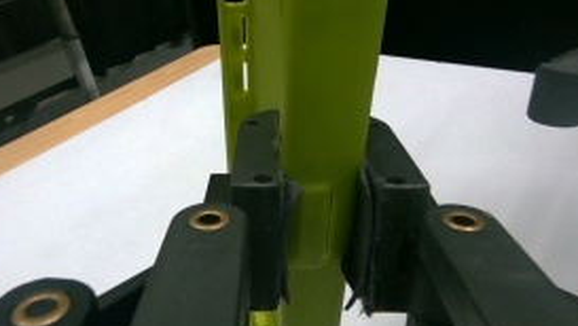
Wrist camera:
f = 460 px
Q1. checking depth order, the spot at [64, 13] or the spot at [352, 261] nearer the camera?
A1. spot at [352, 261]

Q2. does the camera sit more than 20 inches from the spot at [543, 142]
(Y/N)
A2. N.

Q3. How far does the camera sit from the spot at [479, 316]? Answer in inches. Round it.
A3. 2

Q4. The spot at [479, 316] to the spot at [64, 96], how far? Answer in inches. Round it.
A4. 95

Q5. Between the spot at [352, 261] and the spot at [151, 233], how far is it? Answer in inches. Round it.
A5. 10

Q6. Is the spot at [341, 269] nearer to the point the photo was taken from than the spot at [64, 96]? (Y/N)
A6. Y.

